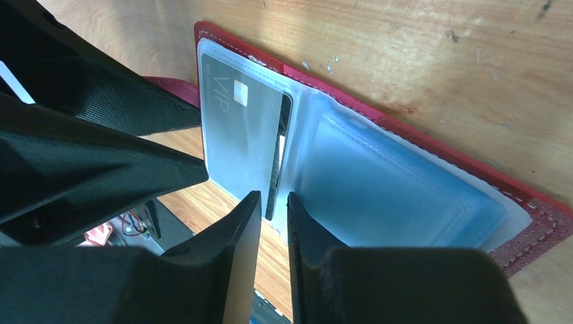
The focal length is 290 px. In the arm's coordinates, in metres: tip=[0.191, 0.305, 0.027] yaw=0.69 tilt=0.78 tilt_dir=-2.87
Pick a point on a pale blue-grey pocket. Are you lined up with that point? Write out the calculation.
Pale blue-grey pocket: pixel (392, 189)
Spot straight below the gripper: (277, 194)
Error right in the picture: about 0.057 m
Error up in the picture: about 0.036 m
Picture right, in the arm's axes = (cos(yaw), sin(yaw)) = (cos(0.69), sin(0.69)) = (0.771, 0.637)
Picture up, in the arm's axes = (-sin(yaw), cos(yaw)) = (-0.637, 0.771)
Move = error right * picture right + error up * picture up = 0.057 * (0.771, 0.637) + 0.036 * (-0.637, 0.771) = (0.021, 0.064) m
Goal = tip + move = (0.191, 0.305) + (0.021, 0.064) = (0.212, 0.369) m
Length of the move = sqrt(0.021^2 + 0.064^2) = 0.067 m
Lined up (within 0.02 m)? 0.067 >= 0.02, so no
